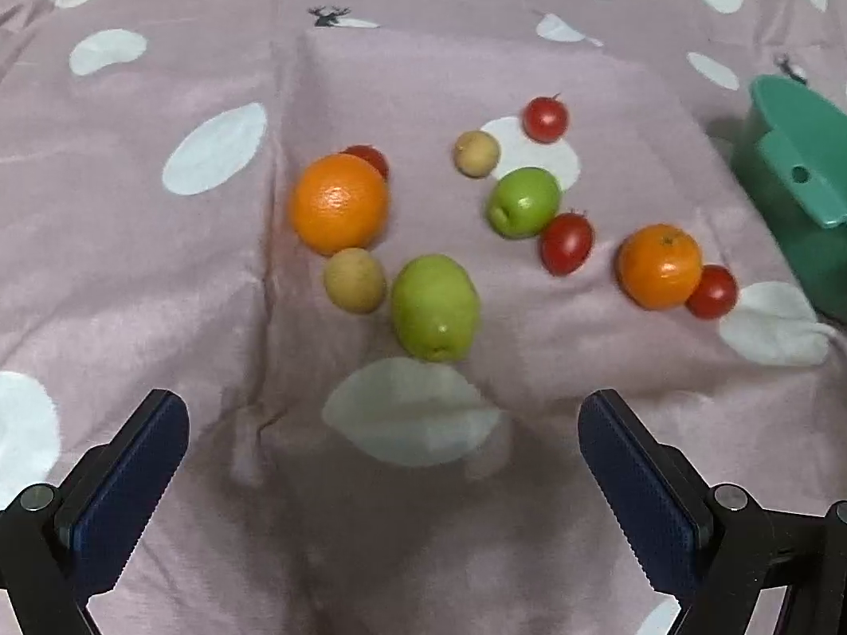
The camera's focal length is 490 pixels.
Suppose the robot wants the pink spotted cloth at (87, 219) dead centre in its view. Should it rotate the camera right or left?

left

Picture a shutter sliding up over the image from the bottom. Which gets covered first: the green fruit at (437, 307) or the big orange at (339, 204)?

the green fruit

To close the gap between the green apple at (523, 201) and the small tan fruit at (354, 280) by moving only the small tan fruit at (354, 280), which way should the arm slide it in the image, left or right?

right

